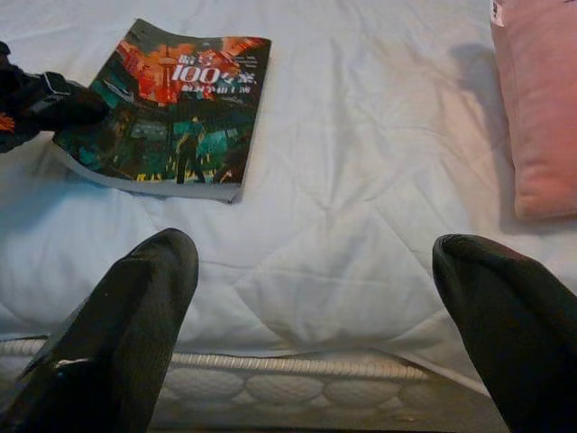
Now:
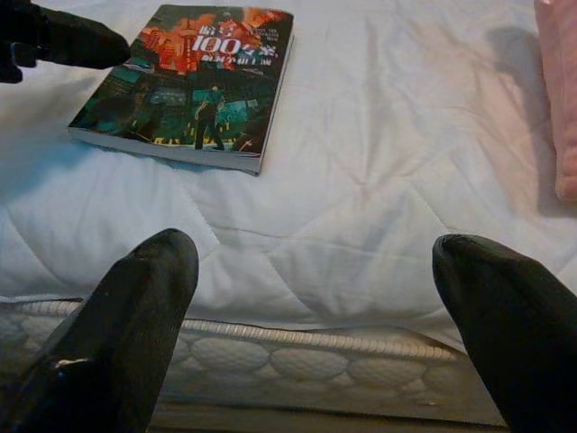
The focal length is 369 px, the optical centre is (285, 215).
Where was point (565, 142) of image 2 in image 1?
[522, 162]
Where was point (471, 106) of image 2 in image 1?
[434, 126]
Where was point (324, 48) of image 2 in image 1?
[290, 70]
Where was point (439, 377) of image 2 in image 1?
[414, 394]
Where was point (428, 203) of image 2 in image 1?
[392, 227]
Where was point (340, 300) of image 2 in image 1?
[309, 327]
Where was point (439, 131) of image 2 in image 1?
[403, 152]
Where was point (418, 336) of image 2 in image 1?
[390, 357]
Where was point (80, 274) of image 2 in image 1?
[44, 314]
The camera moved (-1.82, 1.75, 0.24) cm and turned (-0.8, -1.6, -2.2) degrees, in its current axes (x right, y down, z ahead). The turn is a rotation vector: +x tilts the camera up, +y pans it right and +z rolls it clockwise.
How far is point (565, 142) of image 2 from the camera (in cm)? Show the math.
Match in image 1: (522, 162)
Lens distortion: small
Corrected for the turn = (522, 162) rotated by (0.8, 1.6, 2.2) degrees = (539, 165)
Disparity in x = 539 - 565 = -26 px
Pixels from centre = 539 - 285 = 254 px
Depth = (focal length * move right - pixels from centre * move ahead) / disparity = (369 * (-1.82) - 254 * 0.24) / (-26) = (-671.58 - 60.96) / (-26) = -732.54 / (-26) = 28.2 cm
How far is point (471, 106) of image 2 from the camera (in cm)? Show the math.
Match in image 1: (434, 126)
Lens distortion: small
Corrected for the turn = (434, 126) rotated by (0.8, 1.6, 2.2) degrees = (450, 126)
Disparity in x = 450 - 471 = -21 px
Pixels from centre = 450 - 285 = 165 px
Depth = (focal length * move right - pixels from centre * move ahead) / disparity = (369 * (-1.82) - 165 * 0.24) / (-21) = (-671.58 - 39.6) / (-21) = -711.18 / (-21) = 33.9 cm
